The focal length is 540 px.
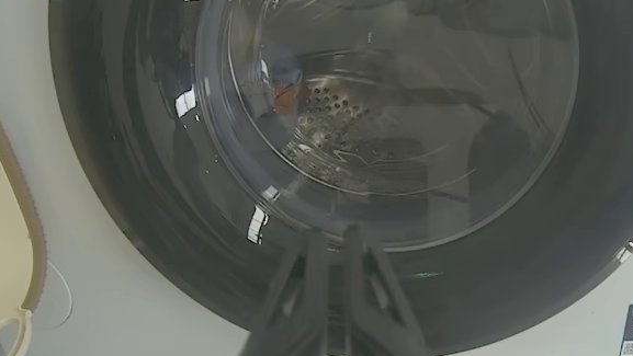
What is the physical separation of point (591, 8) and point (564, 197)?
145 mm

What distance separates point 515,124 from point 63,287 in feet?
1.478

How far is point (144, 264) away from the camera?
0.515m

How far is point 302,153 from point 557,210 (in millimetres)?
220

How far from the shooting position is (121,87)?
41.6 centimetres

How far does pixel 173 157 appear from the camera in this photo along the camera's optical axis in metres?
0.440

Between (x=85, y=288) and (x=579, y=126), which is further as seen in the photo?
(x=85, y=288)

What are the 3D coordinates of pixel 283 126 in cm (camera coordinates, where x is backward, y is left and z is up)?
(-47.5, 2.7, 4.5)

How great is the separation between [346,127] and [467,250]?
14.8cm

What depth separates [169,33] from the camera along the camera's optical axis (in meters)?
0.415

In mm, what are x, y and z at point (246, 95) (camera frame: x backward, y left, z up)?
(-463, 58, 70)

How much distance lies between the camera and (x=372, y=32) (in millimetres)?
441

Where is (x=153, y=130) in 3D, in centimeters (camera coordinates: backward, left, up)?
(-43.1, 12.7, 3.7)

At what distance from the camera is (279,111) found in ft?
1.542

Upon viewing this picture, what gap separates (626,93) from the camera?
1.219ft

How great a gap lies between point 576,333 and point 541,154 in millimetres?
192

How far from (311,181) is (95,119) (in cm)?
18.2

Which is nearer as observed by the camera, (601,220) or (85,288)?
(601,220)

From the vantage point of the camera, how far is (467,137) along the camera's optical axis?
1.451 ft

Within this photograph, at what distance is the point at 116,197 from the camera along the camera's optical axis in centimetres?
43.8
